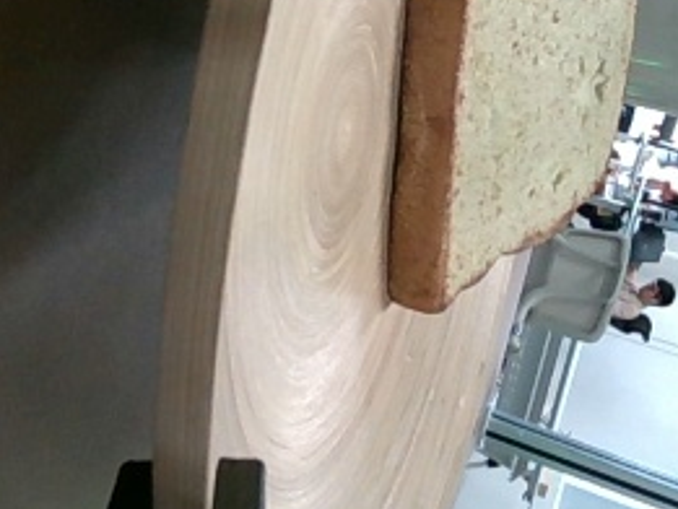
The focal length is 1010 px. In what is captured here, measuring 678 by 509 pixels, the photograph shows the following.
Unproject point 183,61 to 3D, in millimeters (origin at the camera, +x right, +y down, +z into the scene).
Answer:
(-43, -53, 270)

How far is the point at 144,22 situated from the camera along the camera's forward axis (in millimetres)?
243

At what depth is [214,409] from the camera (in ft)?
0.445

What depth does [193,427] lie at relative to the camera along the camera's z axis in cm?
13.6

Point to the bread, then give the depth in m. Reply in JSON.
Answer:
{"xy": [507, 115], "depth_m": 0.262}

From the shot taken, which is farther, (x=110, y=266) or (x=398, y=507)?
(x=398, y=507)

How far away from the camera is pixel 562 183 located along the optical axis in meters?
0.307

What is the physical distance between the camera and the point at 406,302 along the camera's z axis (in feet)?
0.870

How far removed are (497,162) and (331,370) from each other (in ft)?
0.233

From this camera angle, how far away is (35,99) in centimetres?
21.0

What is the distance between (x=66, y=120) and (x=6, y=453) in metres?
0.084

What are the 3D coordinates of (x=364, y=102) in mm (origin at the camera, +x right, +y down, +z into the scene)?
(5, -34, 222)

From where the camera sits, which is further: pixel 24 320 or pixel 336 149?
pixel 24 320

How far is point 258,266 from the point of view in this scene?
7.57 inches

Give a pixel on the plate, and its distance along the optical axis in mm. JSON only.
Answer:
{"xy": [300, 180], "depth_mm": 200}

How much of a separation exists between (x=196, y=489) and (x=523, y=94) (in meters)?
0.162

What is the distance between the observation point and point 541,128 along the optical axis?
0.282 m

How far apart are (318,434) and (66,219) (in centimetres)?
7.8
